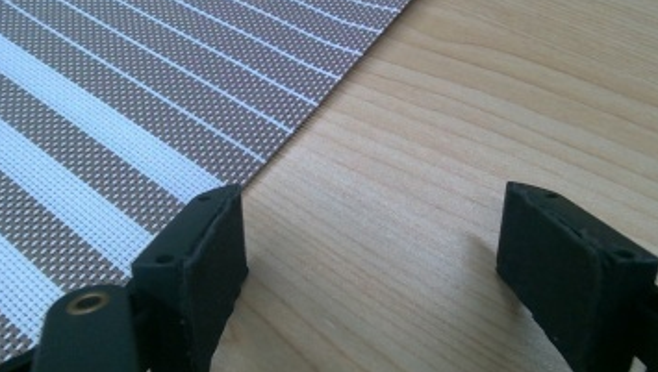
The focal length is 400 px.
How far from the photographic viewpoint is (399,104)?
14.7cm

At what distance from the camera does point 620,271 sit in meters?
0.062

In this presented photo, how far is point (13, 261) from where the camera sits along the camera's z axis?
0.121 m

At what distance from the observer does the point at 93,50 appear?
16.8cm

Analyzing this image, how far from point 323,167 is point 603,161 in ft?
0.309

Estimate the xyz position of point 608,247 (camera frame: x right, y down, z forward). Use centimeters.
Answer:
(4.6, 1.0, 6.5)

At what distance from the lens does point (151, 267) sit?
62 mm

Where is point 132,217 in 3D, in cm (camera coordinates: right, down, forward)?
(-6.2, 1.0, 12.8)

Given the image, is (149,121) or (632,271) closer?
(632,271)

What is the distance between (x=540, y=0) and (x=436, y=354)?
0.519ft

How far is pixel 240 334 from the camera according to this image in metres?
0.110

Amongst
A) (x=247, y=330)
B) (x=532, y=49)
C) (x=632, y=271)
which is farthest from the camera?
(x=532, y=49)

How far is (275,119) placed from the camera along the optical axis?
0.146m

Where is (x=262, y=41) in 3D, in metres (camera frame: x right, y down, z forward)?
(-0.028, -0.060, 0.168)

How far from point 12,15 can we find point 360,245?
7.39 inches

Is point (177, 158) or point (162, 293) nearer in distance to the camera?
point (162, 293)

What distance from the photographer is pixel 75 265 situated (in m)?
0.120

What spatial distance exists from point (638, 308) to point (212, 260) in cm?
7.2

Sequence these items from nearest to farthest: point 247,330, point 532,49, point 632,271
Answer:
1. point 632,271
2. point 247,330
3. point 532,49

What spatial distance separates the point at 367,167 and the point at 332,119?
2.4cm

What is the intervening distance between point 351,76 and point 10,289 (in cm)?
12.9

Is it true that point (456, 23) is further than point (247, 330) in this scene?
Yes

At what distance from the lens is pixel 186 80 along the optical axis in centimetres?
15.8
